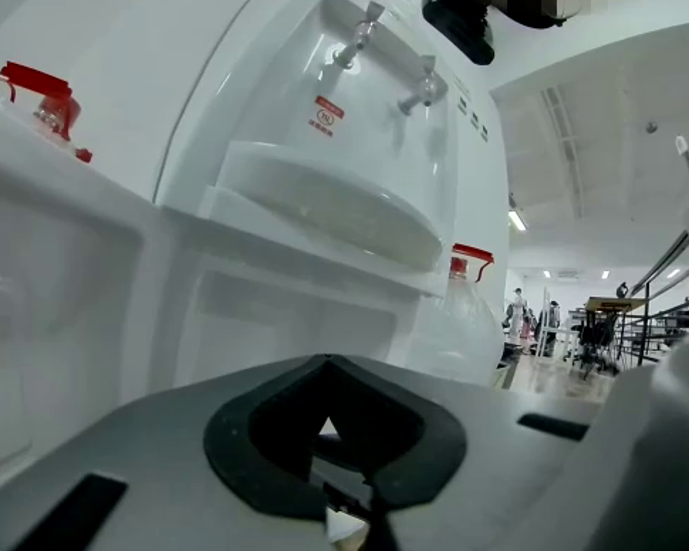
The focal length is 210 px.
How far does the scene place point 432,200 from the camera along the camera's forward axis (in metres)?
0.262

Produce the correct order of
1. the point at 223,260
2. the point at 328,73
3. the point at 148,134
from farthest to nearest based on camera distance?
the point at 148,134, the point at 328,73, the point at 223,260

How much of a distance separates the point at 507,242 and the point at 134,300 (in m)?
1.572

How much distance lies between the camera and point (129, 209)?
7.6 cm

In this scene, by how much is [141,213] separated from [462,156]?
1.093 metres

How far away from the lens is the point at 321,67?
17.4cm

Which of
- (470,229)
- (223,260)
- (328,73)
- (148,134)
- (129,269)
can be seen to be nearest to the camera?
(129,269)

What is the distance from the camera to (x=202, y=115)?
10.2 cm

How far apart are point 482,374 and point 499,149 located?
149.7cm

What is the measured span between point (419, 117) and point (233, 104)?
27.1 centimetres

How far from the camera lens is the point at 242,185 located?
0.384 feet

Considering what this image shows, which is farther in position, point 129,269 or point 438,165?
point 438,165

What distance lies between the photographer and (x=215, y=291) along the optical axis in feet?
0.941

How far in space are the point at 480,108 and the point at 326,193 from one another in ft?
5.339

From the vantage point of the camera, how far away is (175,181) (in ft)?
0.326

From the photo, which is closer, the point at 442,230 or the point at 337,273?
the point at 337,273

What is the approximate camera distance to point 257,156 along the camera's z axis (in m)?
0.113

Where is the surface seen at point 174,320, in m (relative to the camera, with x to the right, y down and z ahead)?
(-0.131, 0.038, 0.137)

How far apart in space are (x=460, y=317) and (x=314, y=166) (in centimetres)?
41.4

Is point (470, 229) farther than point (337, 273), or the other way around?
point (470, 229)

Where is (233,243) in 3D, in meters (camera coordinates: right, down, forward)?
(-0.089, -0.025, 0.157)

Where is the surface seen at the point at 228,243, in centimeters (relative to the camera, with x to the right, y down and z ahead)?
(-9.2, -2.4, 15.4)

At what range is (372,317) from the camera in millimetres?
272
